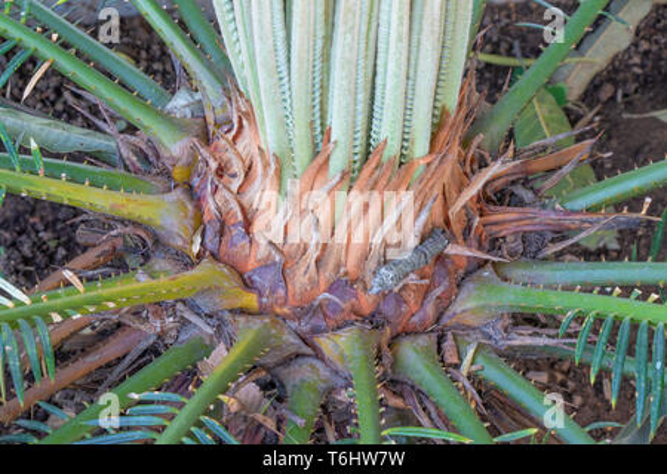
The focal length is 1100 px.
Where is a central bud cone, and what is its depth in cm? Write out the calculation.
Pixel: (343, 227)
Edge pixels: (203, 209), (482, 242)
Apparent span = √((482 - 203)² + (242 - 209)²) = 281 px
True span ≈ 16.7 cm
Depth = focal length × true span / apparent span = 1100 × 16.7 / 281 = 65.4 cm
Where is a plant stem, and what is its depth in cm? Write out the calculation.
Pixel: (134, 387)
Edge pixels: (39, 443), (205, 342)
Apparent span = √((205 - 39)² + (443 - 342)²) = 194 px
True span ≈ 11.7 cm
Depth = focal length × true span / apparent span = 1100 × 11.7 / 194 = 66.3 cm
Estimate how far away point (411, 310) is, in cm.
66.5
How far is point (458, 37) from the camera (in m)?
0.64
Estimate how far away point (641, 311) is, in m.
0.59
